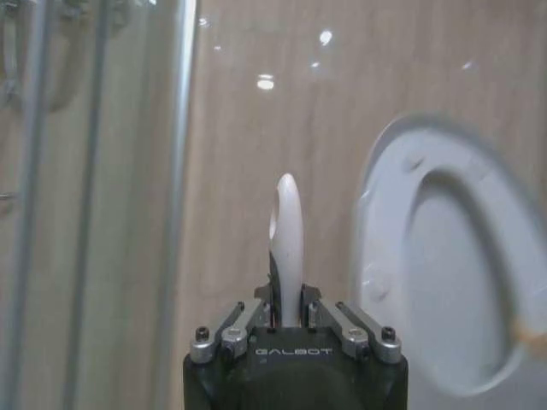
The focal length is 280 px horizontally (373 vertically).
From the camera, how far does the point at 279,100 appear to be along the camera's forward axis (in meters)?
0.811

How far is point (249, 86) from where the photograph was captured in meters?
0.807

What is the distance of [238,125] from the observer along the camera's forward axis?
80.5cm

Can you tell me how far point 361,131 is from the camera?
82.3 centimetres

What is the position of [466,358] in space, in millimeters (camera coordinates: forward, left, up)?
(498, -351, -200)

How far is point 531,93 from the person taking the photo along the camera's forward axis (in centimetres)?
81.6

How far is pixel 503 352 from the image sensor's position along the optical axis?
487 millimetres

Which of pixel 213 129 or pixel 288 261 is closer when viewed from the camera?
pixel 288 261

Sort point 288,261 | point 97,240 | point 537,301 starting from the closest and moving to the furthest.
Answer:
point 288,261 < point 537,301 < point 97,240

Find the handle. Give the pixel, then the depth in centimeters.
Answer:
(289, 240), 18.7 centimeters

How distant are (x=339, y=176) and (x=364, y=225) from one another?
329 millimetres

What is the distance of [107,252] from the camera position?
26.93 inches

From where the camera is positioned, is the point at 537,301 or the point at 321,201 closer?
the point at 537,301

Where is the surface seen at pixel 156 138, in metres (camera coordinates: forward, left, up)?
(0.752, 0.313, 0.146)

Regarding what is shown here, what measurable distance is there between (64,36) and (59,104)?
13.8cm

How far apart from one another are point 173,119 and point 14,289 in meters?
0.545

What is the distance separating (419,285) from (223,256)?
1.621ft

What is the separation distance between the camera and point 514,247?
51.3 cm
